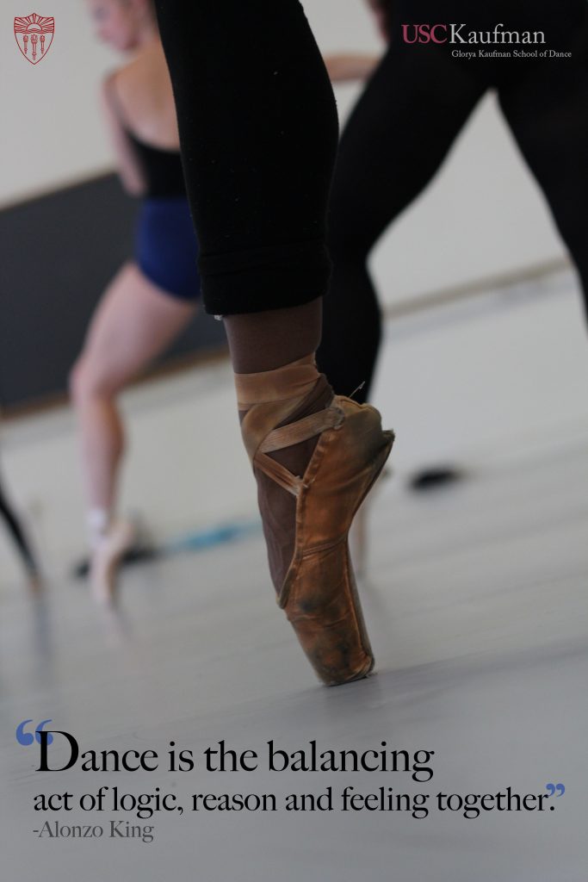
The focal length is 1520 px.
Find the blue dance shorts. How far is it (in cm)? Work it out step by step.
Position in the image: (169, 246)
Edge pixels: (157, 196), (181, 299)
Span in pixels = sqrt((181 - 157)**2 + (299 - 196)**2) = 106 px
True span ~ 27.0 cm
Distance = focal length * true span / span in pixels = 1520 * 27.0 / 106 = 387.2 cm
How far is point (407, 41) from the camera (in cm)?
232.4
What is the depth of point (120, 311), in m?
4.031
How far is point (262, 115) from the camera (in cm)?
186.2
